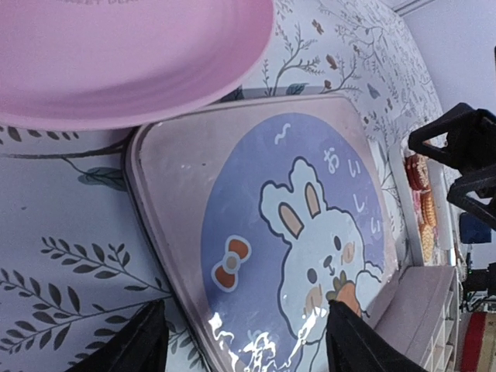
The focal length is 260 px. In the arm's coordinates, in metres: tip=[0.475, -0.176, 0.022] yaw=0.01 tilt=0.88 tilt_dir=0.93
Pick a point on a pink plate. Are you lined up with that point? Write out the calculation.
Pink plate: pixel (87, 63)
Spot straight below the gripper: (227, 308)
Offset right in the image ~ -0.069 m
Offset up in the image ~ 0.099 m
Image right, in the arm's axes = (cos(yaw), sin(yaw)) = (cos(0.01), sin(0.01)) = (1.000, 0.010)
Image up, in the arm's axes = (-sin(yaw), cos(yaw)) = (-0.010, 1.000)
Move = offset right * image right + offset up * image up = -0.069 * (1.000, 0.010) + 0.099 * (-0.010, 1.000) = (-0.070, 0.098) m
Goal = tip + move = (0.475, -0.176) + (-0.070, 0.098) = (0.405, -0.078) m
Distance to move = sqrt((-0.070)**2 + 0.098**2) = 0.120 m
Lined up (within 0.02 m)? 0.120 >= 0.02, so no
